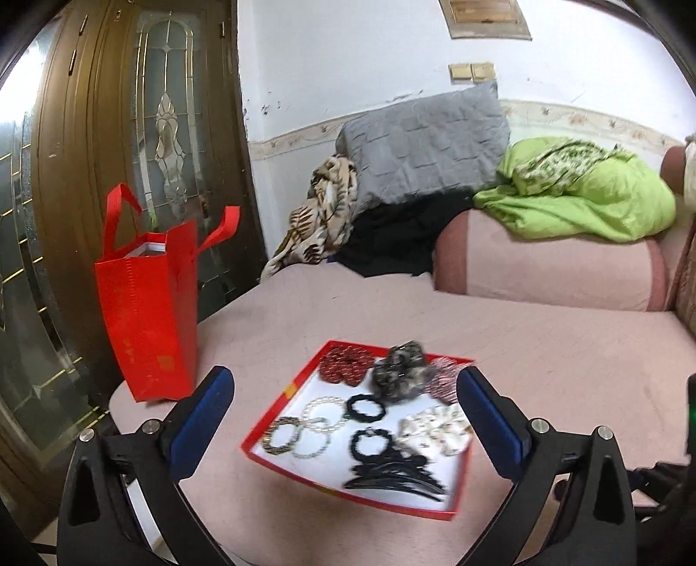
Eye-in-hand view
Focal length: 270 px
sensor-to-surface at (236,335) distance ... 595 mm.
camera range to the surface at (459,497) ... 196 mm.
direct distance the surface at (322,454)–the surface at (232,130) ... 1305 mm.
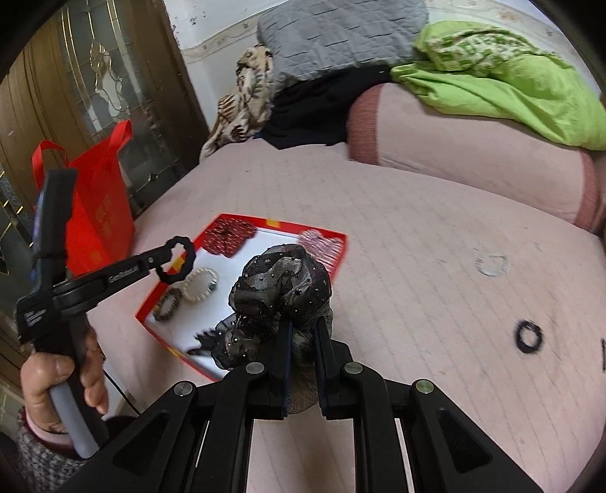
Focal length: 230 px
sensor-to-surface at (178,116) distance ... 911 mm.
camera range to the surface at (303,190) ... 502 mm.
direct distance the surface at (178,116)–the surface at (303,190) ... 955 mm.
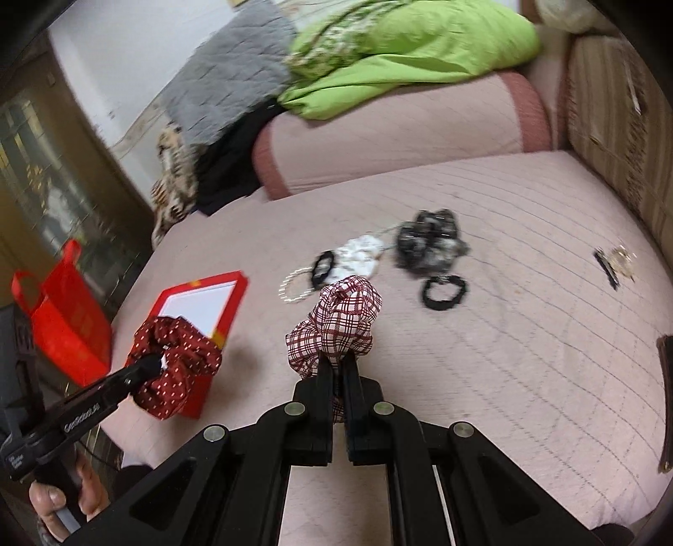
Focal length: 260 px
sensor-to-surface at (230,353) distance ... 355 mm.
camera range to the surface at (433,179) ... 451 mm.
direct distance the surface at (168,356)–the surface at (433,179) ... 511 mm.
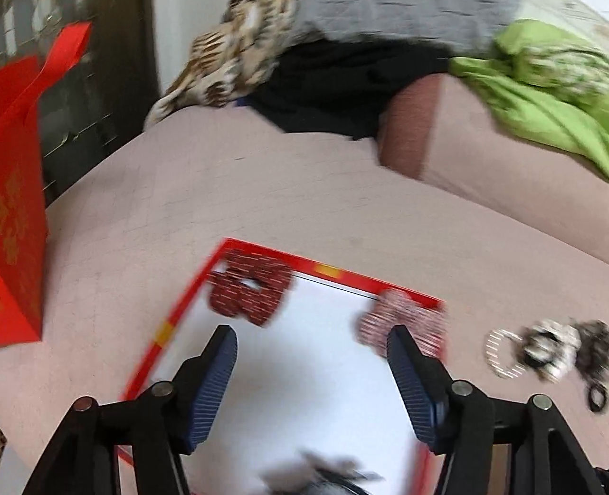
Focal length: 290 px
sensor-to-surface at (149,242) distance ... 363 mm.
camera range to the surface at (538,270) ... 386 mm.
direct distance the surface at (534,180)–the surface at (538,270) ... 201 mm.
